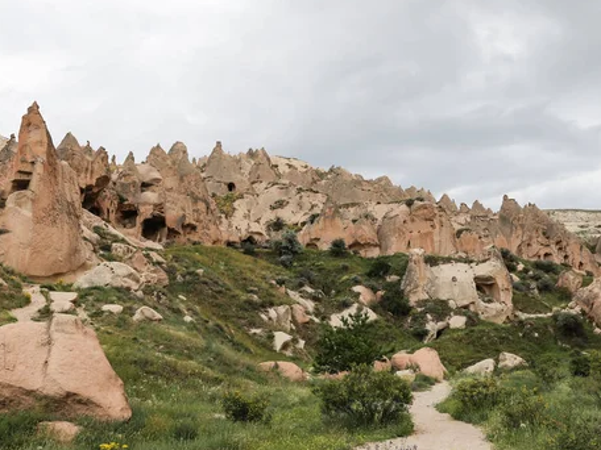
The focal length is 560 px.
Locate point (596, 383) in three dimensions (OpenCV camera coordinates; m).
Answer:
(8.48, 4.56, 16.32)

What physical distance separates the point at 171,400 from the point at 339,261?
43715 mm

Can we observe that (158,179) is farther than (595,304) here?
Yes

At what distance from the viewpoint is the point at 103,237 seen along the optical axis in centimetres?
3692

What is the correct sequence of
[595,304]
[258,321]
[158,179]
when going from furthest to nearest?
[158,179] > [595,304] > [258,321]

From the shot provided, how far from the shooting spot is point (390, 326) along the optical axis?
1730 inches

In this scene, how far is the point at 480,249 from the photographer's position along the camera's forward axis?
220 ft

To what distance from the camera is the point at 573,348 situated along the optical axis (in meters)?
39.1

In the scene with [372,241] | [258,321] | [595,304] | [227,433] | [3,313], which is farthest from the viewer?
[372,241]

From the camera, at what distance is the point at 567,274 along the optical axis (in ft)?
189

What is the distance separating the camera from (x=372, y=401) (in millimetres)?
13711

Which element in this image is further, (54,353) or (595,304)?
(595,304)

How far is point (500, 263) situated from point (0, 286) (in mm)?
40167

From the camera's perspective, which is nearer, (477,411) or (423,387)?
(477,411)

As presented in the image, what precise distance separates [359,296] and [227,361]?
2654 cm

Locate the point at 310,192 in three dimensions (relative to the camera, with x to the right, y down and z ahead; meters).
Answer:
(1.38, -4.56, 79.61)

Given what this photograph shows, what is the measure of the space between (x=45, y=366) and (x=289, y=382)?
1348 cm

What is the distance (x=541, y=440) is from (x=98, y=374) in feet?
29.8

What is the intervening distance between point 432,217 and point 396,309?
21.1 meters

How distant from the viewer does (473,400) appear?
639 inches

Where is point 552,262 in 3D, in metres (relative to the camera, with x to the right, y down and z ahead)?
(31.96, 4.77, 71.98)

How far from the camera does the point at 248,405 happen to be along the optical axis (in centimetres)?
1359

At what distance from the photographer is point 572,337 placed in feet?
134
